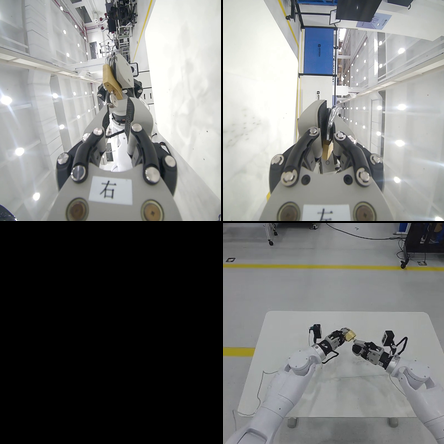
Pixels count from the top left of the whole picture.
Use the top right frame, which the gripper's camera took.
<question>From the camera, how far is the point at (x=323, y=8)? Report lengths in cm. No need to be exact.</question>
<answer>233</answer>
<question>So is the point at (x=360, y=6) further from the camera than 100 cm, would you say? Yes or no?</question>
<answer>Yes.</answer>
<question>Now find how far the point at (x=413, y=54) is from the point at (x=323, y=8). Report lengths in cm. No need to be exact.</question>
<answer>521</answer>
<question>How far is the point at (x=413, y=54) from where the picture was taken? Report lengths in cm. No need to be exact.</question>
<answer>506</answer>
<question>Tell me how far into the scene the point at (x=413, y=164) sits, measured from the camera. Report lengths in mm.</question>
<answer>5382</answer>
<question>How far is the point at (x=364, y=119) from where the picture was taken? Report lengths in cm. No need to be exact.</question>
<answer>906</answer>
